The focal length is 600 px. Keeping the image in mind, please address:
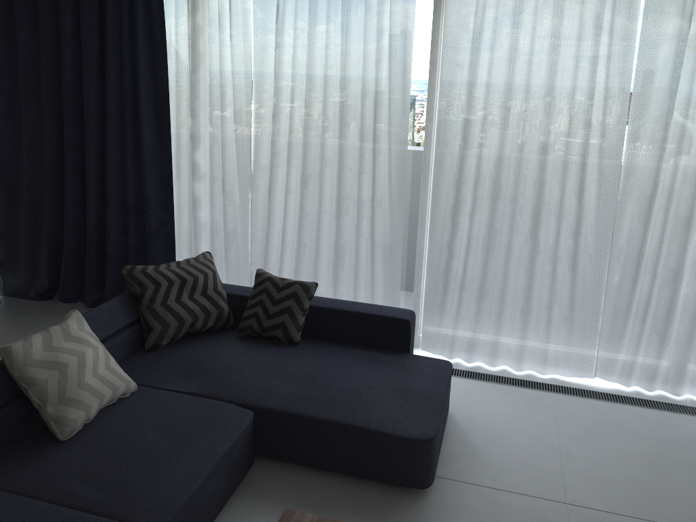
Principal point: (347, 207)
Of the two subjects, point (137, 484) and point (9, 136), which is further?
point (9, 136)

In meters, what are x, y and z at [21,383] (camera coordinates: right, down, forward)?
(-1.34, 0.72, 2.47)

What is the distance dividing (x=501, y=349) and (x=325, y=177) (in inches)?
64.7

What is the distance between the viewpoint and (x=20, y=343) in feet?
8.30

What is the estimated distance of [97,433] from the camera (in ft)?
8.35

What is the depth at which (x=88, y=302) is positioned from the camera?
4.70m

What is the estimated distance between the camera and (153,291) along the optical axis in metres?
3.39

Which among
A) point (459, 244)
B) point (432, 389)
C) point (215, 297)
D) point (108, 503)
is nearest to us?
point (108, 503)

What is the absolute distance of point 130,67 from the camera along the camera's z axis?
4299 millimetres

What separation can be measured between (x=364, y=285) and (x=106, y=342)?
5.79ft

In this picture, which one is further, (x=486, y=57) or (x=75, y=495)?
(x=486, y=57)

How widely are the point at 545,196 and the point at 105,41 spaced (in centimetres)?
319

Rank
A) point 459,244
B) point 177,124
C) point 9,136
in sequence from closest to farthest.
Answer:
point 459,244
point 177,124
point 9,136

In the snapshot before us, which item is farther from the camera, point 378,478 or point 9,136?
point 9,136

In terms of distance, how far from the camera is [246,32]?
407cm

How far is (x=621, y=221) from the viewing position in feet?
11.9

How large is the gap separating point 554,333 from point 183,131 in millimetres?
2911

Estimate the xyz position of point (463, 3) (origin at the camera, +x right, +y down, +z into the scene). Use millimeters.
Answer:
(701, -1231, 3629)

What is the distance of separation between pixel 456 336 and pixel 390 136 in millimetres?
1401

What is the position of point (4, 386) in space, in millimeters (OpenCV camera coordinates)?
(-1438, 749, 2512)

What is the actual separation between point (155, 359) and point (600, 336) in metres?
2.68

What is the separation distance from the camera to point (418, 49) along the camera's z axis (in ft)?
12.8

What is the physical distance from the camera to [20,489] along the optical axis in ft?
7.29
